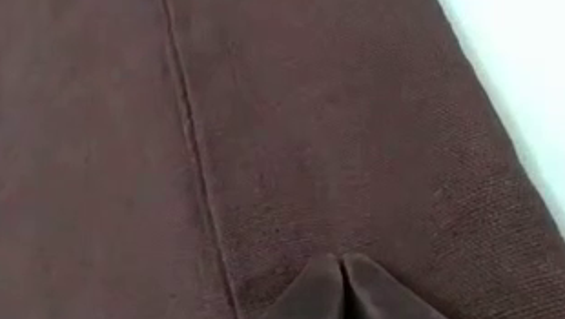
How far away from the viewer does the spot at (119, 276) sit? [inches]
5.6
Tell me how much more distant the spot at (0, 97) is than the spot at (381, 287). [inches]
3.5
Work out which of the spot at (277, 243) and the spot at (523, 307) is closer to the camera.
spot at (523, 307)
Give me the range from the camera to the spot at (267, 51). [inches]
5.4
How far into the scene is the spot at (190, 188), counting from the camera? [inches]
5.5
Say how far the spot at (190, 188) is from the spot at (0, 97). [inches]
3.1
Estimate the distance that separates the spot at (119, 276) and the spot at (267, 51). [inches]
2.5
